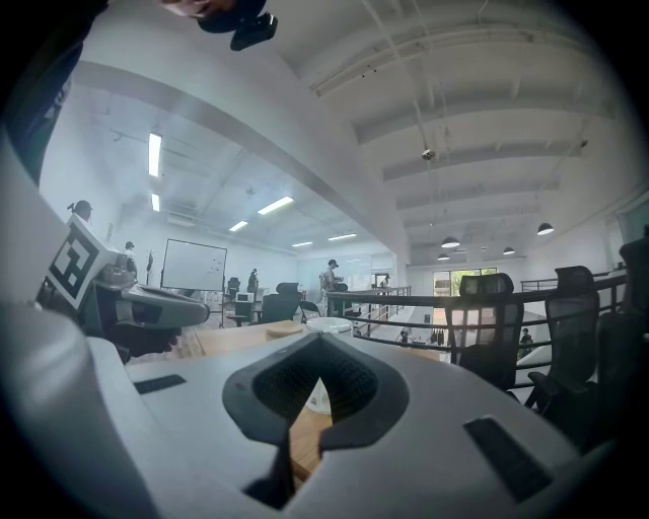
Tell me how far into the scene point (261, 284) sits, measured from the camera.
626.6 cm
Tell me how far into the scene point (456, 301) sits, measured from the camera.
81.2 cm
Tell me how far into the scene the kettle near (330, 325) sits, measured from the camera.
38.7 cm
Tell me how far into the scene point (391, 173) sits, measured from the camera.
320.4 cm
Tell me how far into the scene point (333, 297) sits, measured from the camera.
160.4 cm
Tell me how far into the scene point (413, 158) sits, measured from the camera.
268.2 cm
